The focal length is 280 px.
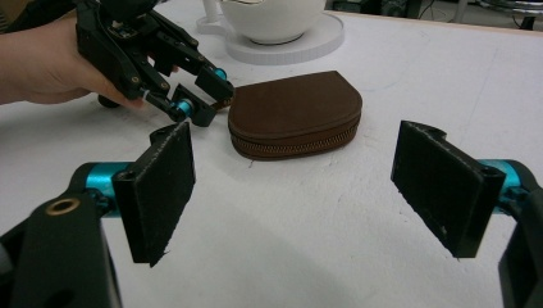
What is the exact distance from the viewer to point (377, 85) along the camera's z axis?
27.9cm

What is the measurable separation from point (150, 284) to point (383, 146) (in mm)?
182

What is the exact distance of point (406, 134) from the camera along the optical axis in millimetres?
98

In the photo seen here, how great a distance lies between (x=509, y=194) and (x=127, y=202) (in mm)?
100

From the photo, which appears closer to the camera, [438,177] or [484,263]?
[438,177]

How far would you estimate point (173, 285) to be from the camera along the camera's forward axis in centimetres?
15.1

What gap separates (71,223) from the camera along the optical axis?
0.061 m

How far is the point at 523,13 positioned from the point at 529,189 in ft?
3.447

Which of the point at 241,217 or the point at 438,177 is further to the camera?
the point at 241,217

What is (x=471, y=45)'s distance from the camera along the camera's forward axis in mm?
318

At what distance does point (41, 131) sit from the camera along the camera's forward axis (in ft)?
0.945

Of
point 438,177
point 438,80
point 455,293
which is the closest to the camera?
point 438,177

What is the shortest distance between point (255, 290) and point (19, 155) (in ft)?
0.870

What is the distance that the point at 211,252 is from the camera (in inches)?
6.42

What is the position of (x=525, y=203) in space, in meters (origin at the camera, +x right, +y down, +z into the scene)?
(0.062, 0.012, 0.068)

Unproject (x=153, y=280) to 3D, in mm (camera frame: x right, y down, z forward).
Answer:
(-66, 71, 154)

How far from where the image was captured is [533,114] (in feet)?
0.717

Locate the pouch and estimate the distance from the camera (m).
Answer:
[292, 114], 0.211 m
